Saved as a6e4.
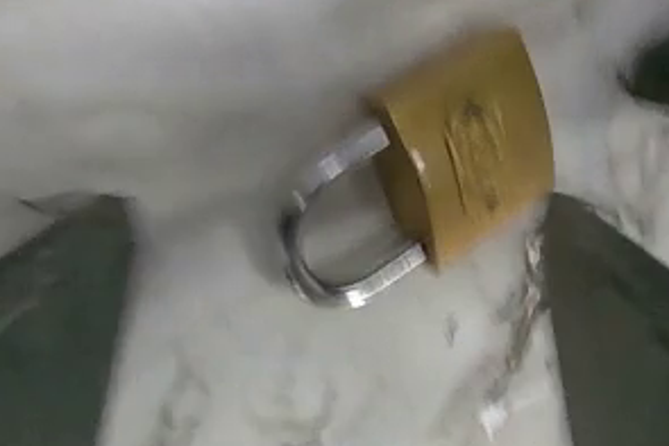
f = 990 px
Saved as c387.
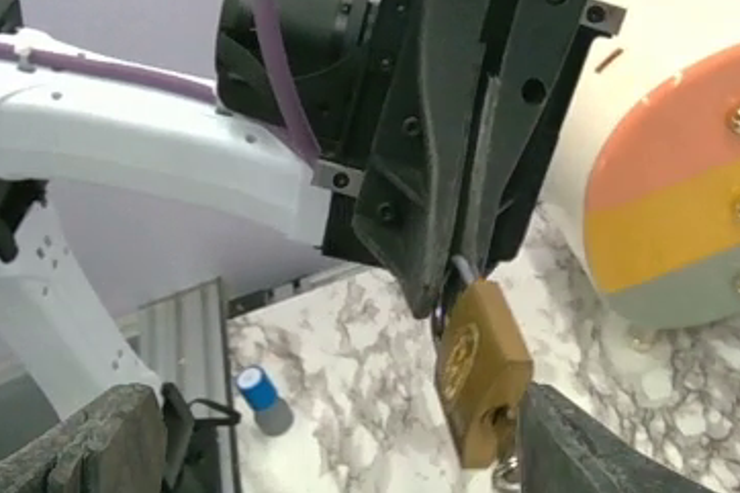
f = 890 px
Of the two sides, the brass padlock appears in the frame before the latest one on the right.
